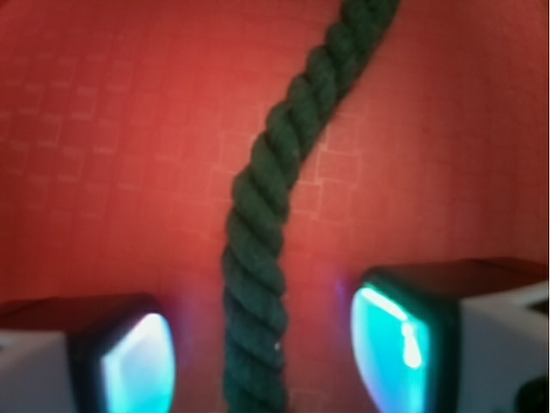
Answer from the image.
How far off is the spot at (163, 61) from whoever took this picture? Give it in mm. 87mm.
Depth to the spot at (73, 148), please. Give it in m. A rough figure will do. 0.08m.
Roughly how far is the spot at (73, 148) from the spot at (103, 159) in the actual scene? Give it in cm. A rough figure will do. 1cm.
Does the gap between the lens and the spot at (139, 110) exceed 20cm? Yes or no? No.
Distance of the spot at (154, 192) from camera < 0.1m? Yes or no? Yes.
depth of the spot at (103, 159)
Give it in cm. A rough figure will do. 8cm.
